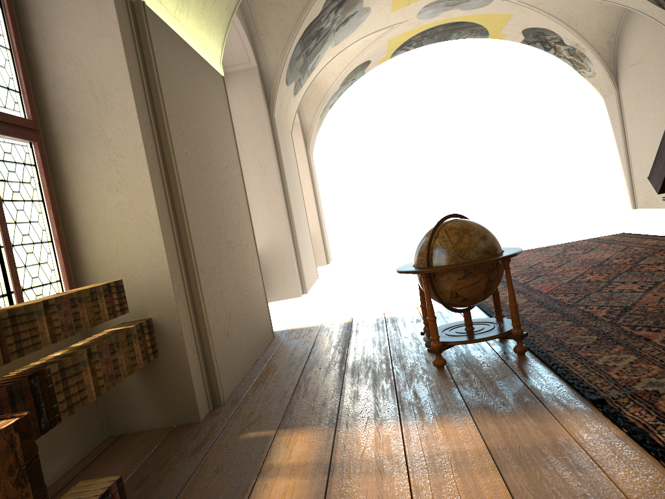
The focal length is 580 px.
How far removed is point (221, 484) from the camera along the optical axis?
152 inches

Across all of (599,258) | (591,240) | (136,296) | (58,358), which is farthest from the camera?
(591,240)

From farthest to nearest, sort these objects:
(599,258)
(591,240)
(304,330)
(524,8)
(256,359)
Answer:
(524,8), (591,240), (599,258), (304,330), (256,359)

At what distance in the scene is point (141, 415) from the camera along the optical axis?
17.5ft

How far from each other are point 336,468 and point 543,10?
18702 millimetres

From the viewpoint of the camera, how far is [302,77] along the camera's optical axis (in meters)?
15.4

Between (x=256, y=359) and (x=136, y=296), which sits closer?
(x=136, y=296)

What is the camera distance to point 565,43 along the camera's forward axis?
20.3 meters

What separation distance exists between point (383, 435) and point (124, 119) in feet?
11.5

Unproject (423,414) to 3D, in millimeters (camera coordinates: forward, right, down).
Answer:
(4458, 706, 1190)

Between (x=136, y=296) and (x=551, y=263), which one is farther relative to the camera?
(x=551, y=263)

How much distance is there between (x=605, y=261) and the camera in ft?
32.8

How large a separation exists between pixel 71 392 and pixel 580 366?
3.92 meters

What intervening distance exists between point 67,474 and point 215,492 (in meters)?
1.59

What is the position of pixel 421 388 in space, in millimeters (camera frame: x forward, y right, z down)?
(5106, 792, 1127)

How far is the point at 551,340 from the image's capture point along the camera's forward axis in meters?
5.73

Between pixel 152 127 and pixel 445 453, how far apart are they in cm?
386

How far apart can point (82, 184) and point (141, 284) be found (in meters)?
1.04

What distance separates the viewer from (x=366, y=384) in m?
5.49

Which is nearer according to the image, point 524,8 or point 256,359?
point 256,359

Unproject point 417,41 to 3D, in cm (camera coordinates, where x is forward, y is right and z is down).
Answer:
(2111, 313, -805)

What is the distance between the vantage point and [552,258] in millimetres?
11634

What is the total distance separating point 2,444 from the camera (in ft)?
4.16
